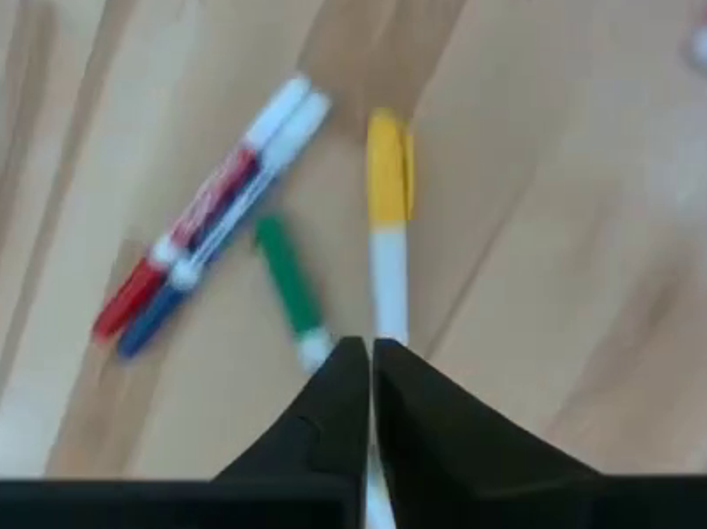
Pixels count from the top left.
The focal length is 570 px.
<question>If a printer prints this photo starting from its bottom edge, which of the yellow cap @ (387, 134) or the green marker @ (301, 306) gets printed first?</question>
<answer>the green marker</answer>
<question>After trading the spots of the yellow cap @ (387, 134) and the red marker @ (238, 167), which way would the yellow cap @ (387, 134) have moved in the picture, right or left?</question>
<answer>left</answer>
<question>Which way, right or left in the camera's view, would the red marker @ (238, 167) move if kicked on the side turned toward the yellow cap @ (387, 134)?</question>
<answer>left</answer>
